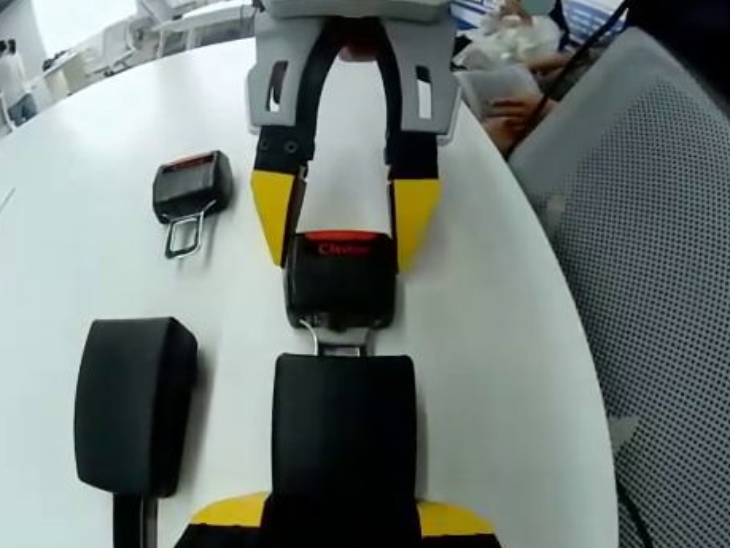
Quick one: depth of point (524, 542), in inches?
about 4.1 in
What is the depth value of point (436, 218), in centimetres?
about 21.4 cm
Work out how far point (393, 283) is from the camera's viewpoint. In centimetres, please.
about 15.6 cm
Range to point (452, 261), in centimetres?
about 19.4 cm
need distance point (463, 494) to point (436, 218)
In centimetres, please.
about 16.2 cm
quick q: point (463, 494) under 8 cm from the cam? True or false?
false
